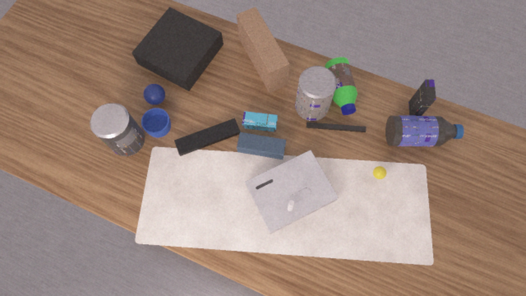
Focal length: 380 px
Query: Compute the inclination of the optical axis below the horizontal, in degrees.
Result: 69°
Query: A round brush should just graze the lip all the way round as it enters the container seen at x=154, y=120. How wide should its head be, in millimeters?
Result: 53mm
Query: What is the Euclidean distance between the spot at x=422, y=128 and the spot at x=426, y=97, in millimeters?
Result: 62mm
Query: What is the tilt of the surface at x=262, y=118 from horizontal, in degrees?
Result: 0°
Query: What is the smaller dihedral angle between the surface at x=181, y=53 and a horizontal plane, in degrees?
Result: 0°
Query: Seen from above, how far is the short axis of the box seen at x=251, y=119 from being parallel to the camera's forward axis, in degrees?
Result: 8°
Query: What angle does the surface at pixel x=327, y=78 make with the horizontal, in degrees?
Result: 0°
